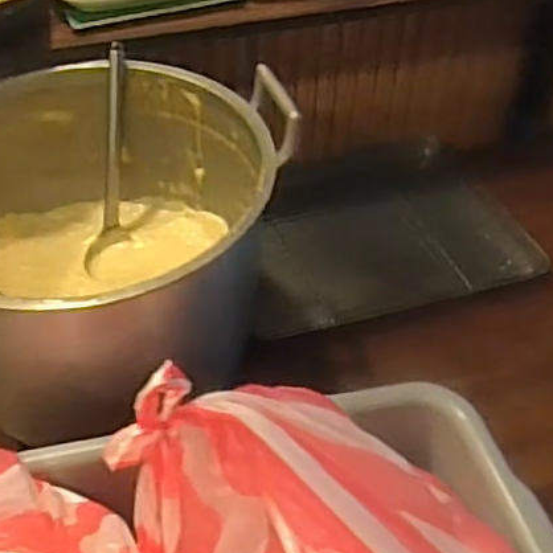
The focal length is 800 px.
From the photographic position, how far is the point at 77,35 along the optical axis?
855 millimetres

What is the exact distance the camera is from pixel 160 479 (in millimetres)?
499

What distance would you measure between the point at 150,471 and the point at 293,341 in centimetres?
43.3

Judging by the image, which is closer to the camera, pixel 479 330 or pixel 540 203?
pixel 479 330

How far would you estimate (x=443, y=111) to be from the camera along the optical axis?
1577 millimetres

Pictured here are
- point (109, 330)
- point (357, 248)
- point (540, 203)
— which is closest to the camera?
point (109, 330)

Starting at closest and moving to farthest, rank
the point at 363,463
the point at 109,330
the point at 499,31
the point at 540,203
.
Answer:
the point at 363,463 < the point at 109,330 < the point at 540,203 < the point at 499,31

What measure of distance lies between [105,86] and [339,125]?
2.377 ft

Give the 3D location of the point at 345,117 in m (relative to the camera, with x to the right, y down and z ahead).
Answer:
(0.132, -0.304, 1.527)

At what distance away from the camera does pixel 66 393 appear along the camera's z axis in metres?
0.79

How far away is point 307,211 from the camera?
1072mm

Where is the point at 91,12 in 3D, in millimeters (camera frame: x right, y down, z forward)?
(-209, -299, 876)

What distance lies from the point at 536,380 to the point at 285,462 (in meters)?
0.54

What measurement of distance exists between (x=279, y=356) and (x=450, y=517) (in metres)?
0.36

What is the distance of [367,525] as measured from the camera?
0.43 meters

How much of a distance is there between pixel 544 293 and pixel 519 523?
0.44 m

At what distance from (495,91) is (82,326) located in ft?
3.60

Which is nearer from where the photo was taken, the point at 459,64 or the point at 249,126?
the point at 249,126

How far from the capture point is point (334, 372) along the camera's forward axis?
0.89 m

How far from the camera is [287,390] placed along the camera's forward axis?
551mm

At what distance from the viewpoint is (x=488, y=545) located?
0.58 metres

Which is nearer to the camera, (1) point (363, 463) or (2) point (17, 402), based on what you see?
(1) point (363, 463)

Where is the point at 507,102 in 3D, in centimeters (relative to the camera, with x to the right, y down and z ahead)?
(44.2, -33.6, 156.8)
